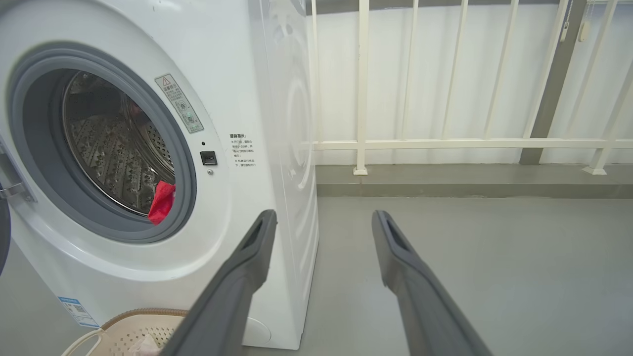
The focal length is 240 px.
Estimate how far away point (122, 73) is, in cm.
30.7
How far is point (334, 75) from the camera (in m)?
1.04
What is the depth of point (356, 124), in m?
1.11
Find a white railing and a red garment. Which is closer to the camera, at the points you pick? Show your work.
White railing: pixel (550, 144), depth ≈ 104.9 cm
Red garment: pixel (163, 198), depth ≈ 43.0 cm
Compare the depths: 43.0 < 104.9
Closer to the camera: red garment
